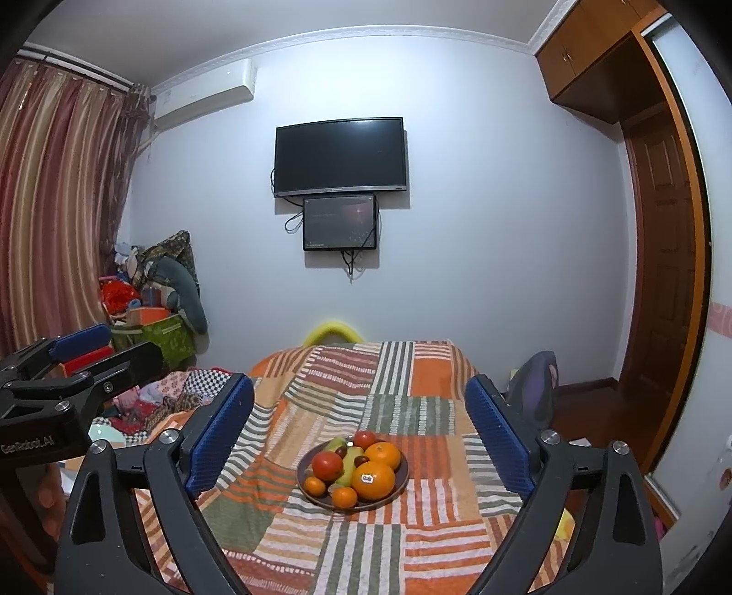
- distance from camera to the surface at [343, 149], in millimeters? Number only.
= 1357
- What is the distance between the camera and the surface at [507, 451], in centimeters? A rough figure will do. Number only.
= 8
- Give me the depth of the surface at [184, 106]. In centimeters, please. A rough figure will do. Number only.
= 132
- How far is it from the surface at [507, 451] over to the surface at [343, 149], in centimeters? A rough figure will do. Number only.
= 155
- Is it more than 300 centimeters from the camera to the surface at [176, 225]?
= No
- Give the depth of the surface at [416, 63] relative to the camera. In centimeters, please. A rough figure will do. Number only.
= 127
